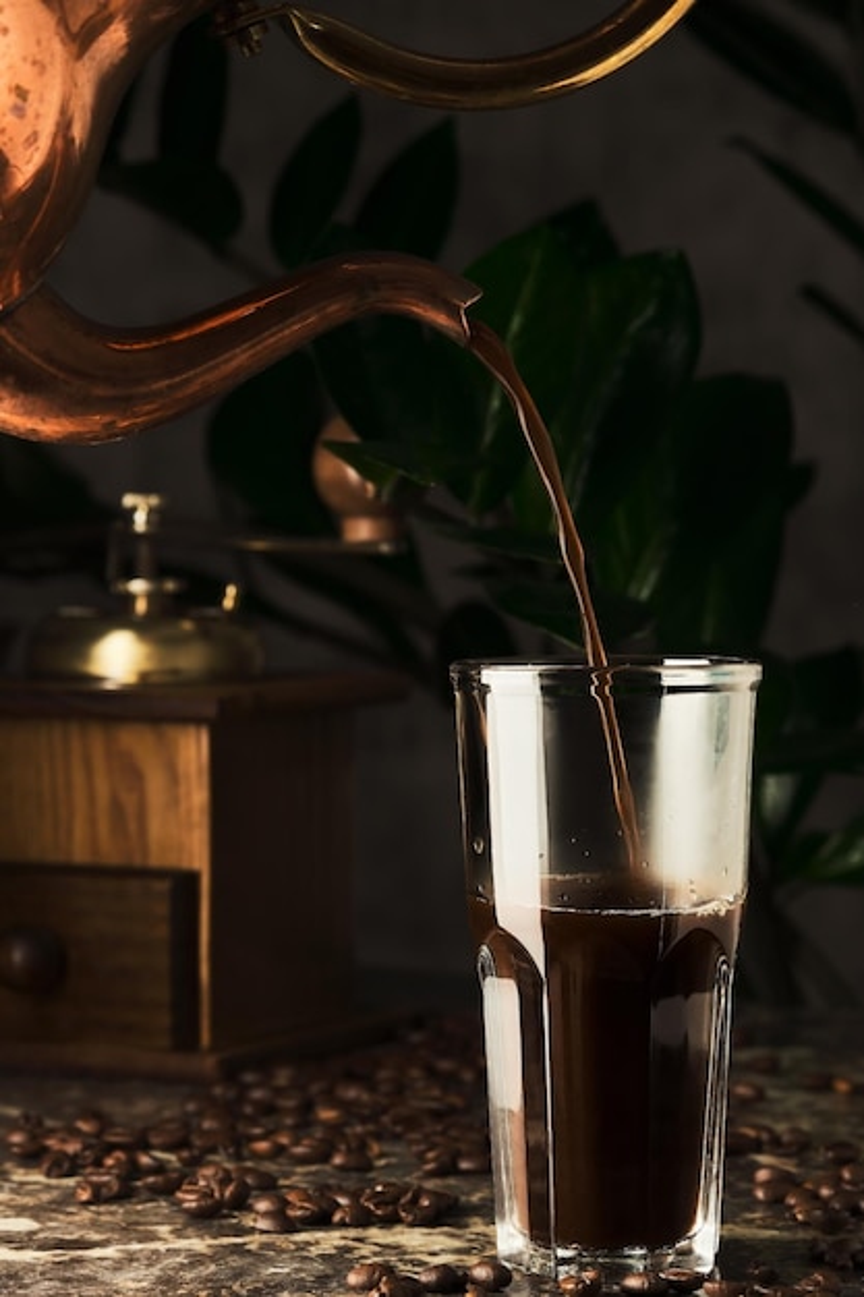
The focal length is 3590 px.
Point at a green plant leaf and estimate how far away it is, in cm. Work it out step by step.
Pixel: (628, 413)
Edges: (612, 591), (645, 255)
Size in pixels = √((645 - 612)² + (591 - 255)²) = 338 px
Actual size ≈ 11.3 cm
Distance from the camera = focal length × actual size / size in pixels = 3590 × 11.3 / 338 = 120.0 cm
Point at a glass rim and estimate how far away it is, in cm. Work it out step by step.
Pixel: (612, 670)
Edges: (450, 670), (761, 670)
Size in pixels = 761 - 450 = 311 px
Actual size ≈ 7.9 cm
Distance from the camera = focal length × actual size / size in pixels = 3590 × 7.9 / 311 = 91.2 cm
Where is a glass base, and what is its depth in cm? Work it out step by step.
Pixel: (601, 1258)
Edges: (498, 1254), (713, 1262)
Size in pixels = √((713 - 498)² + (1262 - 1254)²) = 215 px
Actual size ≈ 5.5 cm
Distance from the camera = focal length × actual size / size in pixels = 3590 × 5.5 / 215 = 91.8 cm
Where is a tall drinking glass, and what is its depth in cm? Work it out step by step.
Pixel: (608, 949)
Edges: (601, 670), (608, 1279)
Size in pixels = √((608 - 601)² + (1279 - 670)²) = 609 px
Actual size ≈ 15.5 cm
Distance from the camera = focal length × actual size / size in pixels = 3590 × 15.5 / 609 = 91.4 cm
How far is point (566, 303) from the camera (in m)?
1.18
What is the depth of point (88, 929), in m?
1.18
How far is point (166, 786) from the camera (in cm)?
117.5
